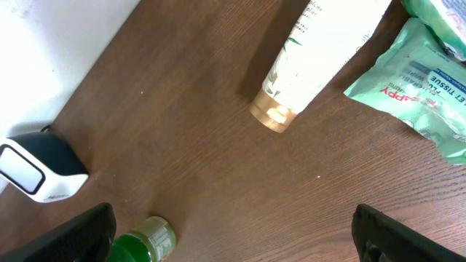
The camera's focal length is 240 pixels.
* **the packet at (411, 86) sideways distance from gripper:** right: 14.9 cm
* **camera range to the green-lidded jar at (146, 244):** 32.1 cm
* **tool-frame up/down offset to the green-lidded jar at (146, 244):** down: 20.4 cm
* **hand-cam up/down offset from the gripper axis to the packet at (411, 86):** up: 2.3 cm
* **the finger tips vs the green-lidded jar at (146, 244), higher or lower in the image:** higher
